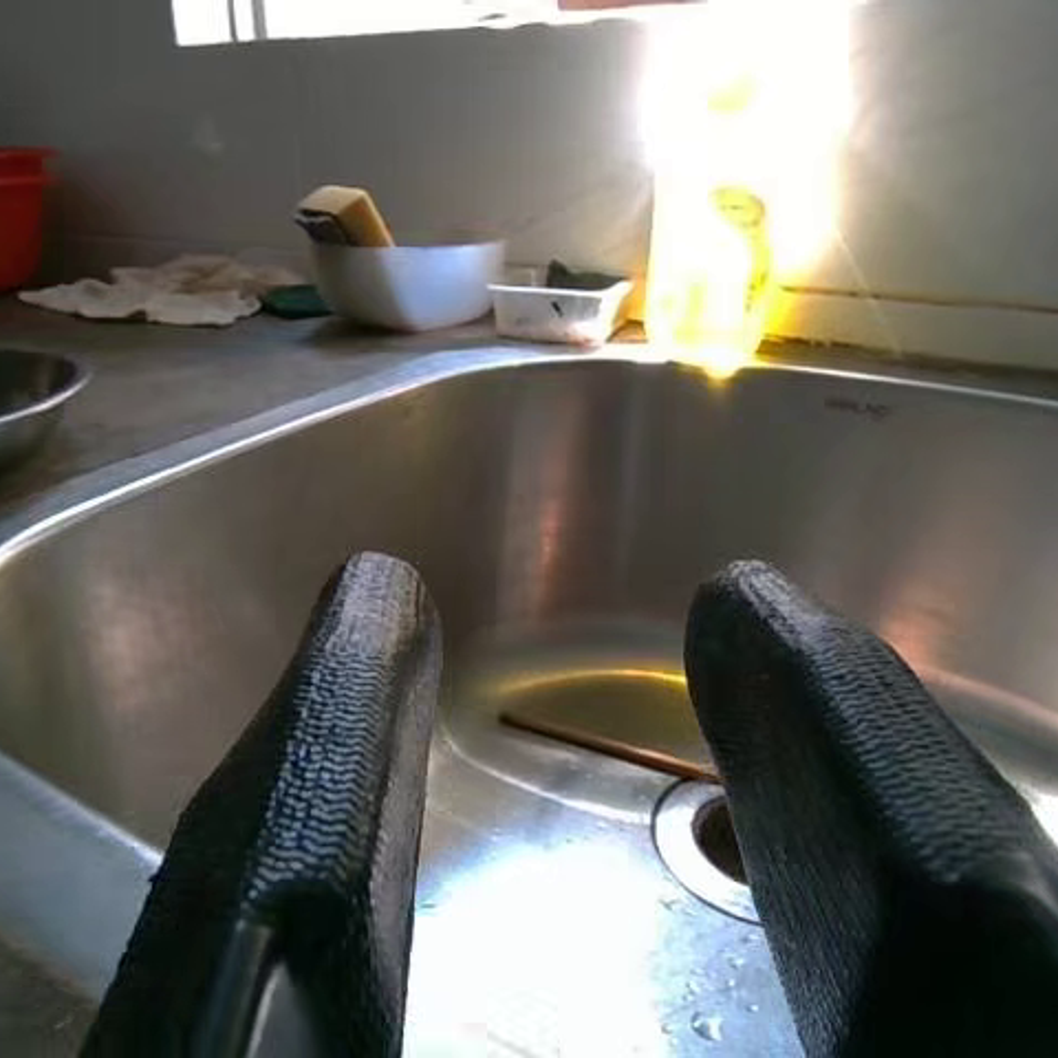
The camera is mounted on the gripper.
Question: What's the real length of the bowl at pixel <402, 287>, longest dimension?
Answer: 10.6 cm

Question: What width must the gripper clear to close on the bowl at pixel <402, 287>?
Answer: 5.3 cm

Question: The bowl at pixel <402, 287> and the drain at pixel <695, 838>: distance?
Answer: 35.0 cm

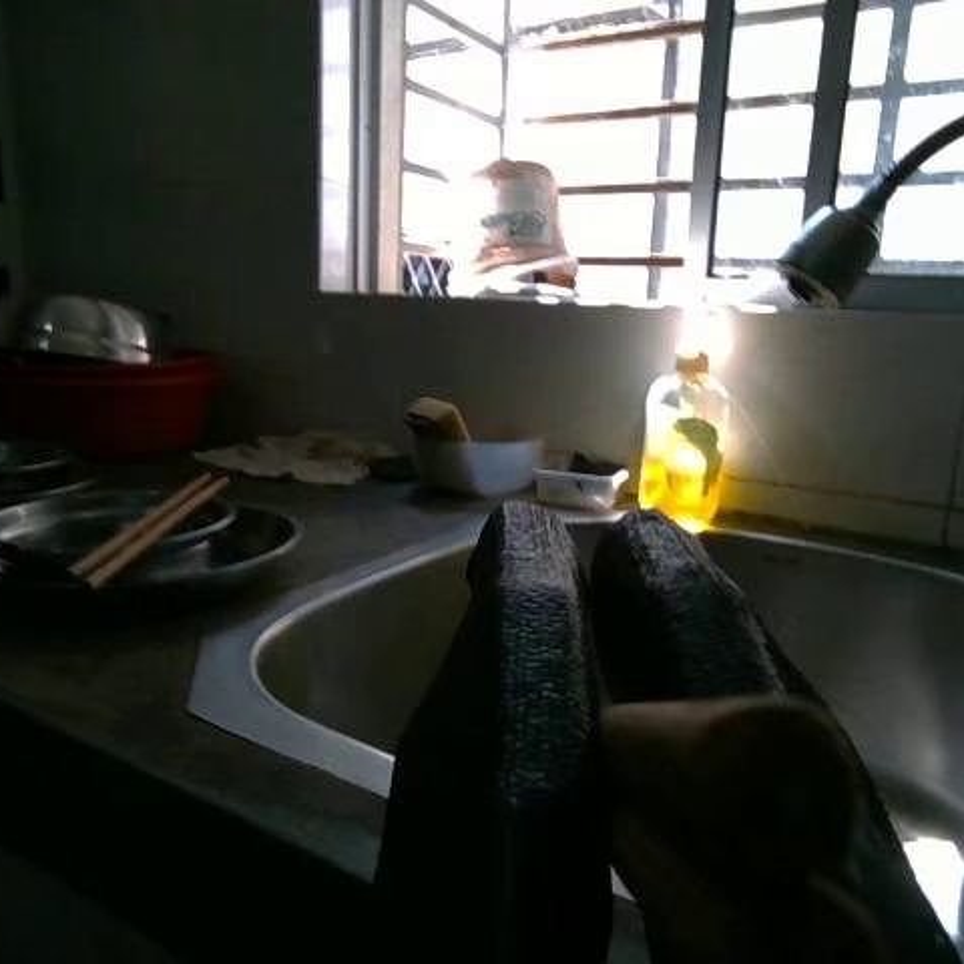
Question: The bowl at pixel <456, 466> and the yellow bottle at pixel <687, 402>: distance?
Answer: 21.3 cm

